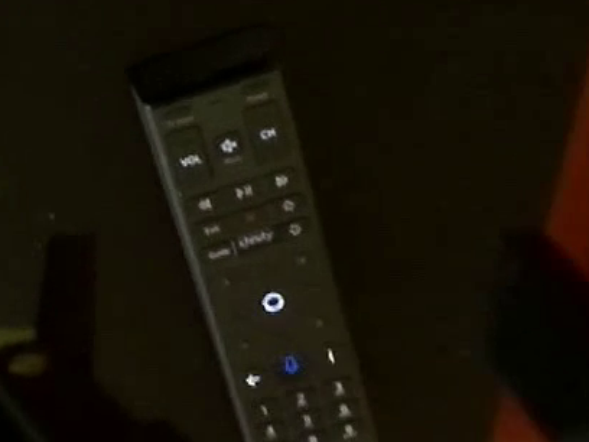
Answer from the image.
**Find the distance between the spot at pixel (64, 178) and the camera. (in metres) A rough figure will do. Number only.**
0.34

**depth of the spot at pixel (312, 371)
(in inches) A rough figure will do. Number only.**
15

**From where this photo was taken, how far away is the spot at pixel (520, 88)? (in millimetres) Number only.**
367

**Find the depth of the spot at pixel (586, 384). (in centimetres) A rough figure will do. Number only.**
15

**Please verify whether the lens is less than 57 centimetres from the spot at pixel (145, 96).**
Yes

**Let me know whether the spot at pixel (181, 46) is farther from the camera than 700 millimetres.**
No

